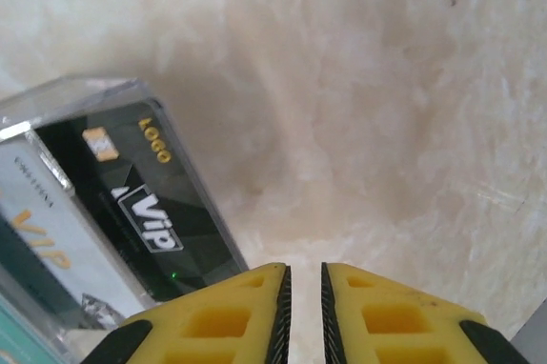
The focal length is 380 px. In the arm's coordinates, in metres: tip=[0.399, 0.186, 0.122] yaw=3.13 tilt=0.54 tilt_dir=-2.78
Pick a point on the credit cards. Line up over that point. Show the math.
Credit cards: pixel (144, 183)
Spot straight below the gripper: (195, 158)
Error right in the image ≈ -0.029 m
Error up in the image ≈ 0.013 m (measured parallel to the ground, though from here the point appears below the landing spot)
Image right, in the arm's axes = (cos(yaw), sin(yaw)) = (cos(3.13), sin(3.13)) = (-1.000, 0.012)
Image up, in the arm's axes = (-sin(yaw), cos(yaw)) = (-0.012, -1.000)
Move = error right × image right + error up × image up = -0.029 × (-1.000, 0.012) + 0.013 × (-0.012, -1.000) = (0.029, -0.013) m
Target = tip + move = (0.399, 0.186) + (0.029, -0.013) = (0.428, 0.173) m
Distance to move = √(0.029² + (-0.013)²) = 0.032 m
Lined up already (within 0.02 m)? 0.032 ≥ 0.02, so no
